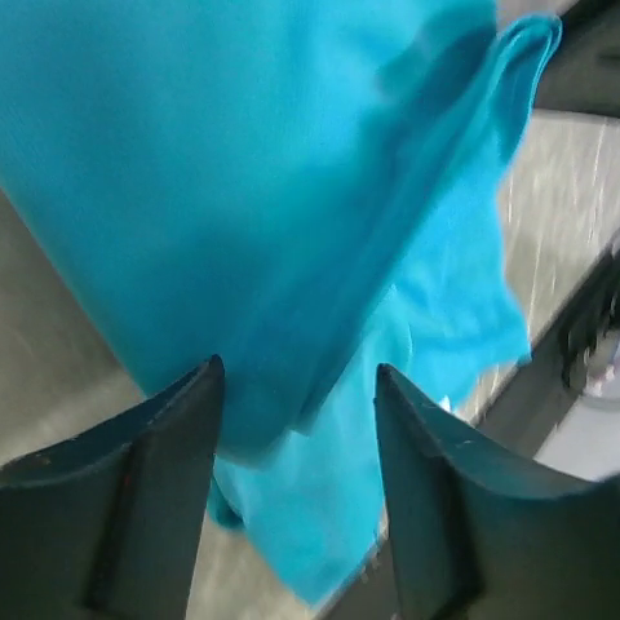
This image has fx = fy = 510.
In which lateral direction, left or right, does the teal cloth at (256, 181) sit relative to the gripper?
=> left
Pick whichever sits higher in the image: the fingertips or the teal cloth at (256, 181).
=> the teal cloth at (256, 181)
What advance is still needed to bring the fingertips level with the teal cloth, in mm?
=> 61
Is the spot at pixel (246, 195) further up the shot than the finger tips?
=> yes
